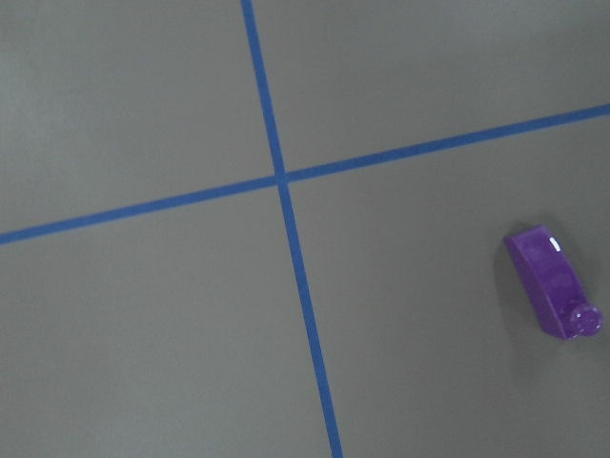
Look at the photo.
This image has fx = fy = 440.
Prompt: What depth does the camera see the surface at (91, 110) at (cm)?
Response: 42.6cm.

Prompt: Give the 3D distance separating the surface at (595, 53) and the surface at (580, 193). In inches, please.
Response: 5.2in.

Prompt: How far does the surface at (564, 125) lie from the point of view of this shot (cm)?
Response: 41.5cm.

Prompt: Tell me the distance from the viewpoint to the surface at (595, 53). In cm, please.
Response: 41.7cm.

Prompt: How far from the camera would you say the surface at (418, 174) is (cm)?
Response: 41.7cm.

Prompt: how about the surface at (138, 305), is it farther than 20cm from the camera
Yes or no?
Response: Yes.

